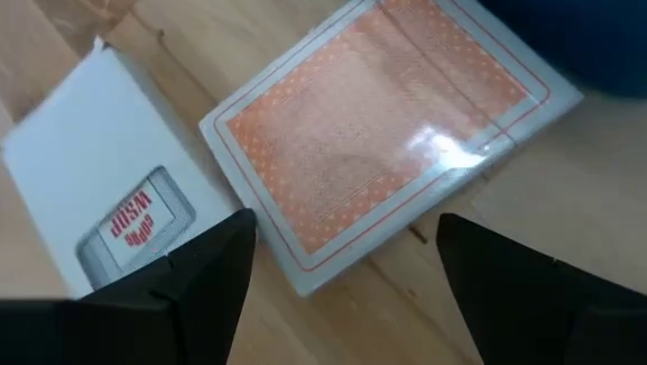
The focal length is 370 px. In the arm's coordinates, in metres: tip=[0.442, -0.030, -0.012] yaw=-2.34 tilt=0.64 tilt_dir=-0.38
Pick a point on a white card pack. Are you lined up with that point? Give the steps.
White card pack: at (107, 202)
Spot straight below the gripper: (349, 226)
Error right in the image ≈ -0.064 m
Error up in the image ≈ 0.005 m
Image right, in the arm's axes = (cos(yaw), sin(yaw)) = (cos(-2.34), sin(-2.34)) = (-0.696, -0.718)
Image up, in the arm's axes = (-sin(yaw), cos(yaw)) = (0.718, -0.696)
Move = error right × image right + error up × image up = -0.064 × (-0.696, -0.718) + 0.005 × (0.718, -0.696) = (0.048, 0.042) m
Goal = tip + move = (0.442, -0.030) + (0.048, 0.042) = (0.490, 0.012) m
Distance to move = √(0.048² + 0.042²) = 0.064 m
Lined up (within 0.02 m)? 0.064 ≥ 0.02, so no
